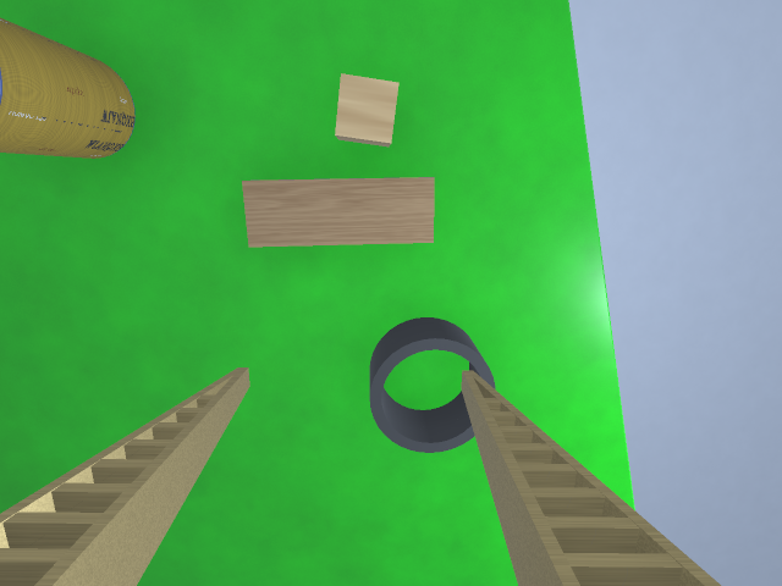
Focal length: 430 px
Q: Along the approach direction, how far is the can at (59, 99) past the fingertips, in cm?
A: The can at (59, 99) is 11.5 cm ahead.
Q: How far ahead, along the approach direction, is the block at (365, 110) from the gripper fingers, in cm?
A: Something like 16.6 cm.
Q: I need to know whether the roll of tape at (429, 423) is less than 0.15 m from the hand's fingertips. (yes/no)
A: no
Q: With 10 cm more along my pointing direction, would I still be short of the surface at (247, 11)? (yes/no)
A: yes
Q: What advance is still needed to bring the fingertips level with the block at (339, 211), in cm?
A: I'd say 16.2 cm.
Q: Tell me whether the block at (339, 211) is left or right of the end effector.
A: From what I can see, left.
